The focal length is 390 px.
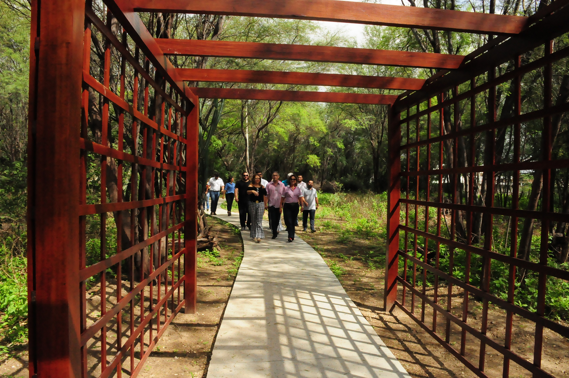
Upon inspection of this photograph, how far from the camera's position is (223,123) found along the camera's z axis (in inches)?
957

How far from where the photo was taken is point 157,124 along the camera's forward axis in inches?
143

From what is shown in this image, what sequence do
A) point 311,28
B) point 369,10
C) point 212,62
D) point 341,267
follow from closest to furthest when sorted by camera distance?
1. point 369,10
2. point 341,267
3. point 212,62
4. point 311,28

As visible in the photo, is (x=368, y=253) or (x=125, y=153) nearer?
(x=125, y=153)

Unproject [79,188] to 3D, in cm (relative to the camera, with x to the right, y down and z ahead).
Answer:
(-110, 0, 208)

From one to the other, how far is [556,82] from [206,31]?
358 inches

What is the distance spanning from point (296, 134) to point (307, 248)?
2959 centimetres

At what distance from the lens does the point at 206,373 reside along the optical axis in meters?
3.47

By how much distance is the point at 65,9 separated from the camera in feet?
5.88

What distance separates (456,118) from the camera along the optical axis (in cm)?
402

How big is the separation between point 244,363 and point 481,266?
480 cm

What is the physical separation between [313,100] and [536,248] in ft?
20.7

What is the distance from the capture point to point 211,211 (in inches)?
622

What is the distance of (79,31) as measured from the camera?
73.4 inches

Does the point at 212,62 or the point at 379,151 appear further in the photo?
the point at 379,151

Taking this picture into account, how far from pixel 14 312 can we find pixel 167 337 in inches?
68.6

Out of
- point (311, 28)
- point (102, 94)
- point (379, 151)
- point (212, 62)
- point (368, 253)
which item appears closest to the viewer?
point (102, 94)

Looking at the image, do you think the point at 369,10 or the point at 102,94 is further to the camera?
the point at 369,10

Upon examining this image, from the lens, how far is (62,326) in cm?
179

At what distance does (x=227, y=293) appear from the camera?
6094mm

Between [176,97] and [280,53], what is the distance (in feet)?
7.90

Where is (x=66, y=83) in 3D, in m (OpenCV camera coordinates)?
(-1.00, -0.49, 1.79)

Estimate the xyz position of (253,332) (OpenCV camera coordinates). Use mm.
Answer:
(-348, 1598, 4336)
